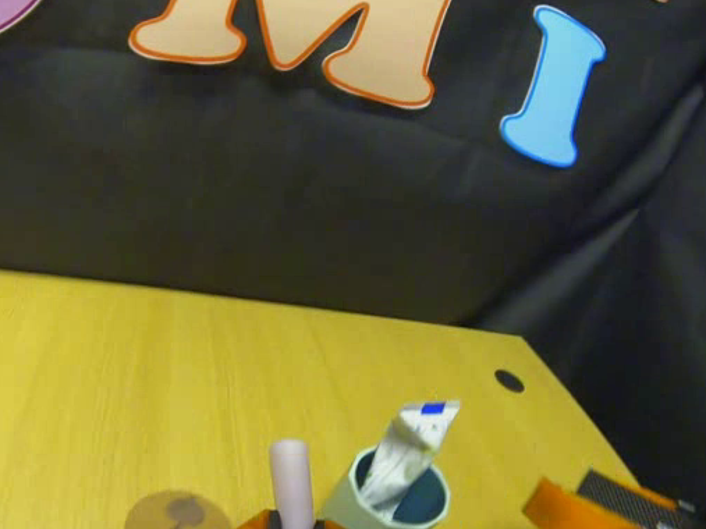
Operator: Estimate the camera's range to the surface at (346, 177). (in centimetres) Digits only.
Robot: 53.7
Operator: Estimate the camera's range to the surface at (425, 308). (in centimetres) Digits only.
Robot: 69.8
Operator: Estimate the camera's range to the surface at (80, 421). (in centimetres) Digits only.
Robot: 31.5
Operator: Estimate the camera's range to the surface at (513, 85). (in centimetres) Digits only.
Robot: 52.1
Operator: Estimate the camera's range to the surface at (153, 273). (in centimetres) Digits only.
Robot: 53.2
Operator: Estimate the camera's range to the surface at (432, 73). (in centimetres) Digits only.
Robot: 48.9
Operator: What's the z-distance of the surface at (316, 255) from the camera? (in centimetres) Digits only.
Robot: 58.9
